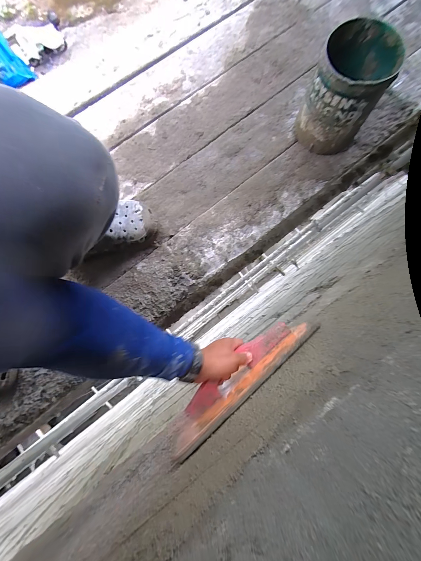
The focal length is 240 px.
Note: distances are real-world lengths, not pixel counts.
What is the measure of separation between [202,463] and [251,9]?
1.255 metres

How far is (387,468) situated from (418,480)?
0.77 inches

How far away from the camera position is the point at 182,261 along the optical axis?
24.89 inches

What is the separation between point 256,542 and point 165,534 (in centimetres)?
13.0

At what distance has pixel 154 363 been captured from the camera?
36.9cm

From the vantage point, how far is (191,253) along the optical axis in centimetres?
63.9

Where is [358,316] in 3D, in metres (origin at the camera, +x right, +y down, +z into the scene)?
(0.239, 0.057, 0.391)

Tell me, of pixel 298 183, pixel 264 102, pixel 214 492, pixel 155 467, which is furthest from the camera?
pixel 264 102

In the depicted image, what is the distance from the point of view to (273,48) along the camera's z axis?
774 millimetres

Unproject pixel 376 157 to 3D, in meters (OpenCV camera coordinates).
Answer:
(0.558, -0.413, 0.814)

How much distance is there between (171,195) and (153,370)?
48.0 centimetres

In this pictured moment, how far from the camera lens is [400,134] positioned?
0.822 m

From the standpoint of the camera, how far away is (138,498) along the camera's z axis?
1.189 ft

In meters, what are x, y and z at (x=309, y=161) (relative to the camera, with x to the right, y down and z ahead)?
(0.280, -0.337, 0.687)

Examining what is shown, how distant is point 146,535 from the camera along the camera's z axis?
270 millimetres

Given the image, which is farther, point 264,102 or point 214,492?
point 264,102

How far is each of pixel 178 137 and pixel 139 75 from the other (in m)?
0.232

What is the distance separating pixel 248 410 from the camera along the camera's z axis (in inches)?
14.58

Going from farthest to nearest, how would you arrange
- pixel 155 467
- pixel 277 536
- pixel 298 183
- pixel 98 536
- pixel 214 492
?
1. pixel 298 183
2. pixel 155 467
3. pixel 98 536
4. pixel 214 492
5. pixel 277 536

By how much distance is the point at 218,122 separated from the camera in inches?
28.29

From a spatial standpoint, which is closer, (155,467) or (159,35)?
(155,467)

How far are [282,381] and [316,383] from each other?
0.265 feet

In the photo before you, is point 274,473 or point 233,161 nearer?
point 274,473
